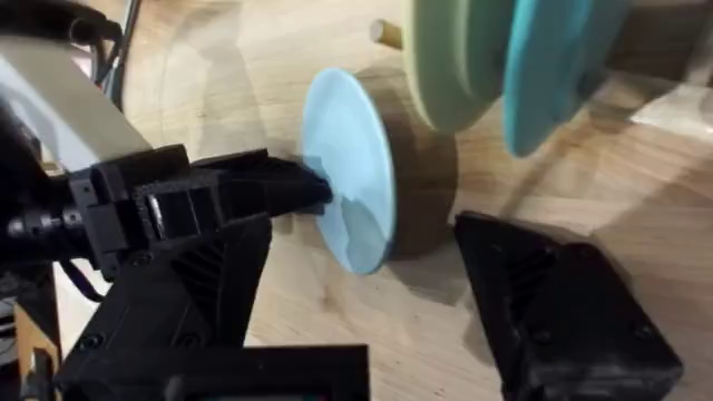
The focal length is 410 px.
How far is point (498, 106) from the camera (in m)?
0.192
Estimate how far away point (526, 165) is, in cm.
18.6
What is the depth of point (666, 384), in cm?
10.0
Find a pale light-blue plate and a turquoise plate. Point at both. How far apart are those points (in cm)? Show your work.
Pale light-blue plate: pixel (351, 177), depth ≈ 22.4 cm
Turquoise plate: pixel (557, 56), depth ≈ 8.2 cm
Offset across the image ≈ 4.9 cm
Depth offset = 22.4 - 8.2 = 14.2 cm
Total distance = √(offset across the image² + depth offset²) = √(4.9² + 14.2²) = 15.0 cm
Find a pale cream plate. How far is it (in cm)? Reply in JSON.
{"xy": [457, 56], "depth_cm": 10.1}
